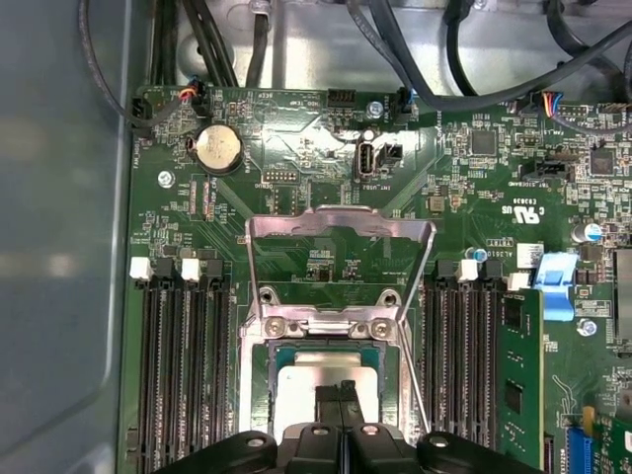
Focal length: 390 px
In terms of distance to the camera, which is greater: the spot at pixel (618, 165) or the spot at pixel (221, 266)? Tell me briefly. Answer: The spot at pixel (618, 165) is farther.
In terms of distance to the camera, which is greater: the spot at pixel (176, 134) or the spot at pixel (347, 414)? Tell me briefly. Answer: The spot at pixel (176, 134) is farther.
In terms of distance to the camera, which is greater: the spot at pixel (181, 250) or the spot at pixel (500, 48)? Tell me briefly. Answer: The spot at pixel (500, 48) is farther.
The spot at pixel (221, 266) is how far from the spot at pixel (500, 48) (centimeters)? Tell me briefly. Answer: Just about 17.8 cm.
